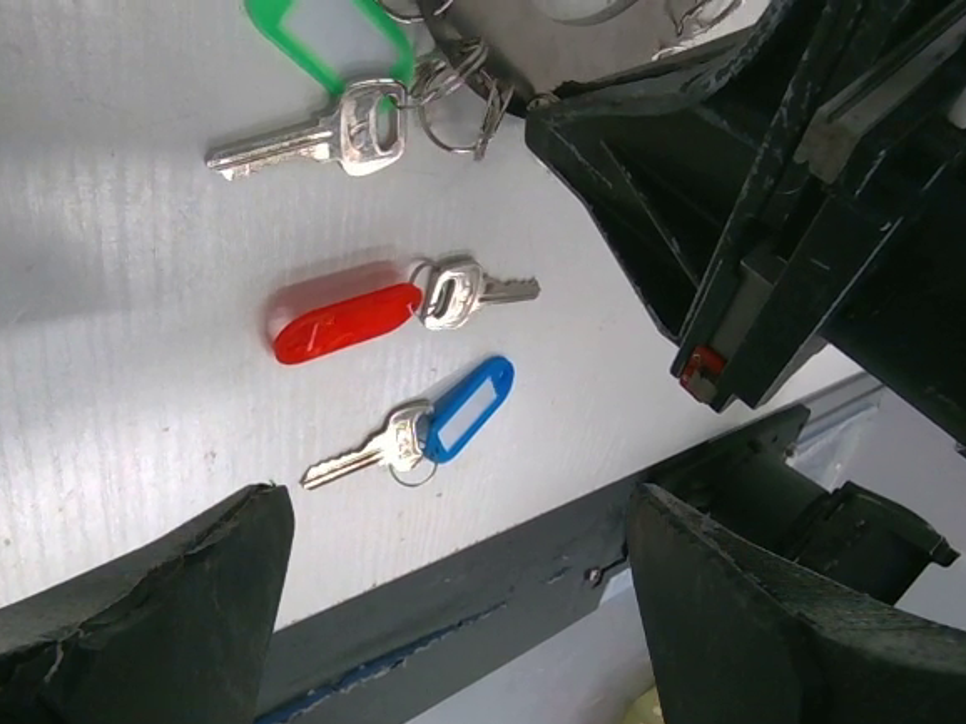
Q1. To line up with the gripper, should the red-tagged key at (x=366, y=316) travel right or left across the picture?
A: left B: right
A1. B

Q2. Would going 4 cm forward leave the gripper's fingertips short of the red-tagged key at (x=366, y=316)?
A: No B: Yes
A2. B

Q3. Would the blue-tagged key at (x=465, y=408) be close enough for the gripper if its fingertips can move just 8 cm?
A: No B: Yes
A3. A

